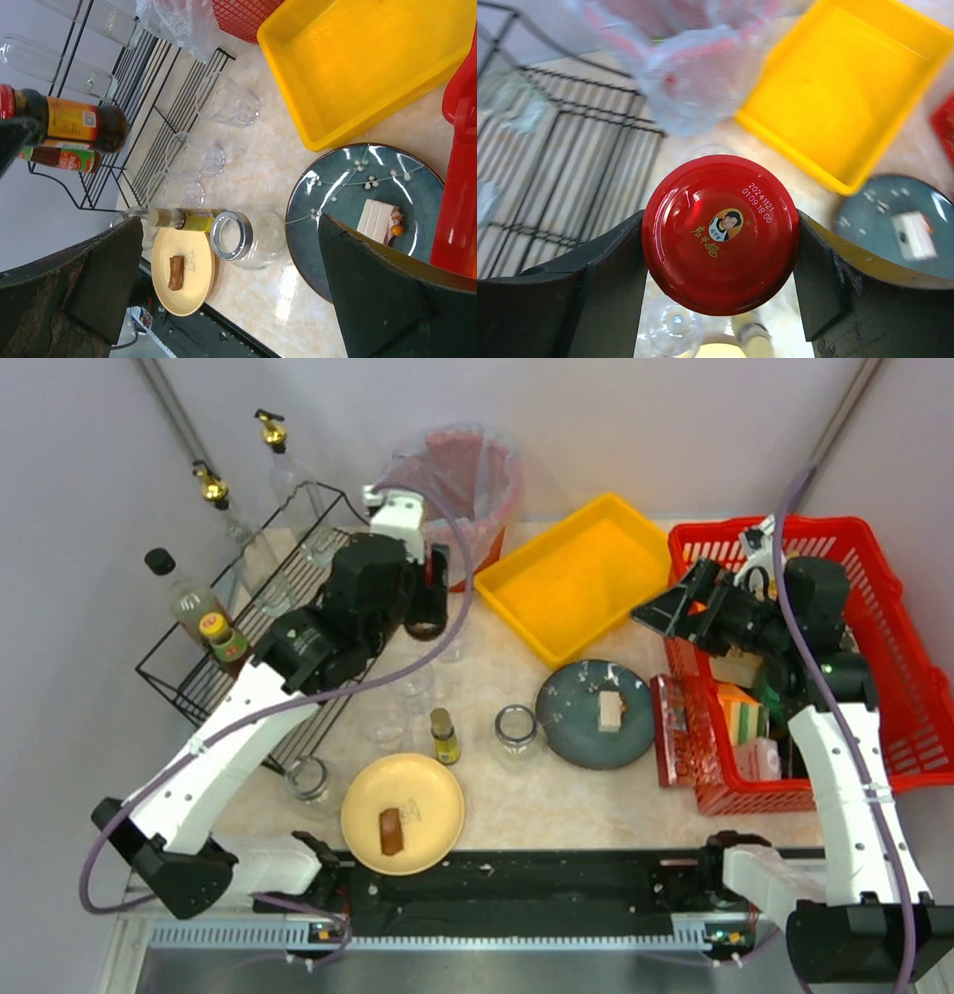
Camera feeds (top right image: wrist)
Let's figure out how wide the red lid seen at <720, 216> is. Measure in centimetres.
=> 6.5
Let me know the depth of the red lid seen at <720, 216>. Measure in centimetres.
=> 11.8
